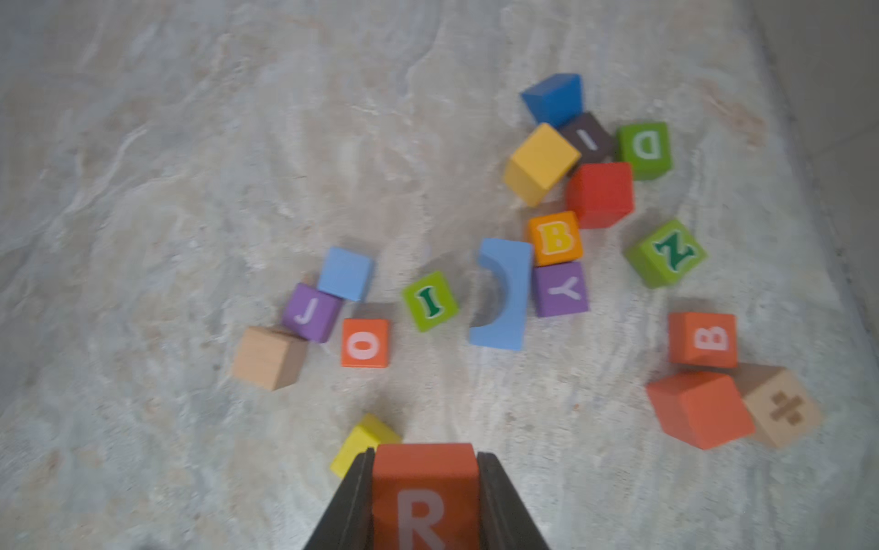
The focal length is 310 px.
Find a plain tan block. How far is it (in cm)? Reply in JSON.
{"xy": [270, 358], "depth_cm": 18.9}
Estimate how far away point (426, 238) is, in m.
0.22
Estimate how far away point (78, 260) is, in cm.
24.1
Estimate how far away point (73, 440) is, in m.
0.23
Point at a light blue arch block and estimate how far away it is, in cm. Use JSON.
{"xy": [505, 256], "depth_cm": 18.4}
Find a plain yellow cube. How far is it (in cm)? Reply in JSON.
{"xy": [545, 157], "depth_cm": 18.9}
